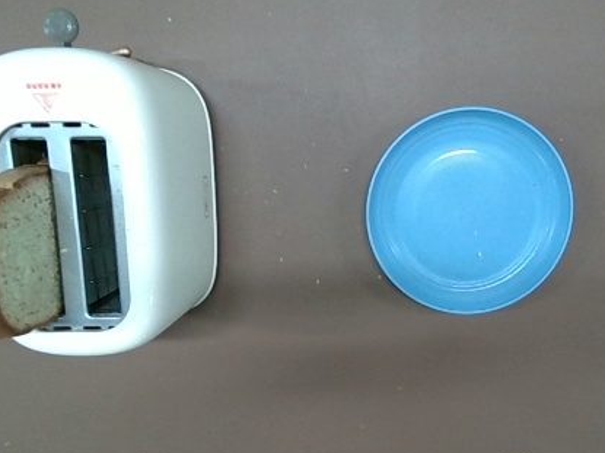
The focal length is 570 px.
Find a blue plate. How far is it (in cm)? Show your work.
Pixel: (471, 192)
Opposite edges: (366, 210), (572, 210)
Size in pixels = 572 - 366 = 206 px
Real size: about 19.7 cm
Distance from the camera = focal length * real size / size in pixels = 570 * 19.7 / 206 = 54.5 cm
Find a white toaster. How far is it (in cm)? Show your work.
Pixel: (117, 124)
Opposite edges: (85, 49), (102, 353)
Size in pixels = sqrt((102 - 85)^2 + (353 - 49)^2) = 304 px
Real size: about 21.5 cm
Distance from the camera = focal length * real size / size in pixels = 570 * 21.5 / 304 = 40.3 cm
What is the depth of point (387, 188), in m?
0.540
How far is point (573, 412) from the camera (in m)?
0.600
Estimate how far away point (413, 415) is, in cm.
59.8
